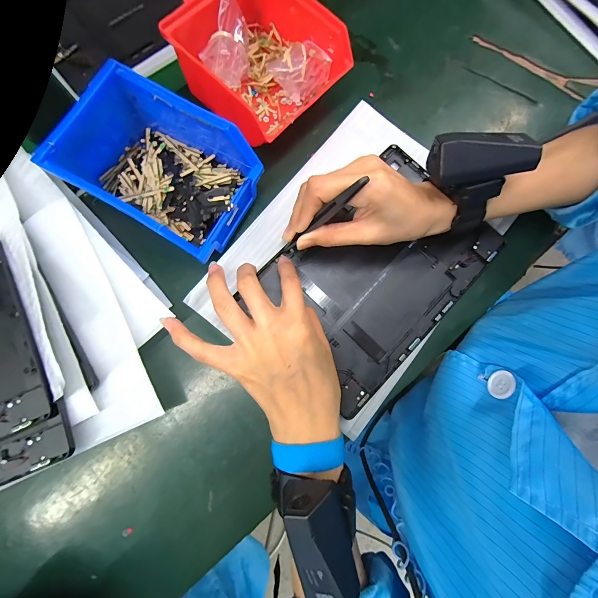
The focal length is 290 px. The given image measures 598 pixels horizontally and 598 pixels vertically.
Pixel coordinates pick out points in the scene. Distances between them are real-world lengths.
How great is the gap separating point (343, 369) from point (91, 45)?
0.453 meters

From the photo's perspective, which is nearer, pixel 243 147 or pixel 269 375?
pixel 269 375

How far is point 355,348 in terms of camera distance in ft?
0.892

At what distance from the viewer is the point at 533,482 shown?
136mm

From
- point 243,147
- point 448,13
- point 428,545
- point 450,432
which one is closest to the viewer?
point 428,545

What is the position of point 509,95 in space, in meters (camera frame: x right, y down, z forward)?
(0.236, -0.228, 0.323)

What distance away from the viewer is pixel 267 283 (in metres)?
0.279

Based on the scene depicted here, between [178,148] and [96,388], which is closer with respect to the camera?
[96,388]

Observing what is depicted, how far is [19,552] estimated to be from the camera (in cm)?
23.7

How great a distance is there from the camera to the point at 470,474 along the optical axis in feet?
0.627

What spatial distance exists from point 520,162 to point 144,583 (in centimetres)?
44.3

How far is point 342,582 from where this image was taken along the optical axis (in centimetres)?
16.4

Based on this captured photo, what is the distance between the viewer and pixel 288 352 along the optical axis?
20.8cm

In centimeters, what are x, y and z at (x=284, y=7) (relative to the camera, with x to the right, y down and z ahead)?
(-1.4, -28.2, 27.9)

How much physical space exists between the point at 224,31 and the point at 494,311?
36.8 cm

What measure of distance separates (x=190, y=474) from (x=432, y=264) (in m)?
0.297

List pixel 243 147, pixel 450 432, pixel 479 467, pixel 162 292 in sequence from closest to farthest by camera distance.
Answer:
pixel 479 467, pixel 450 432, pixel 243 147, pixel 162 292

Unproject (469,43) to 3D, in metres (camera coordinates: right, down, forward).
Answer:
(0.198, -0.297, 0.335)

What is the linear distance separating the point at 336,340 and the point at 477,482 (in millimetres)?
142

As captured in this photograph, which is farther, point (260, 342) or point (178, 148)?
point (178, 148)

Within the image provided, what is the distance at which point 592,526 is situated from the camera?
0.115m

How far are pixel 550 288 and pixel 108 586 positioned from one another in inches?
17.61

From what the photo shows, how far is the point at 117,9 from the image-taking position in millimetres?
344
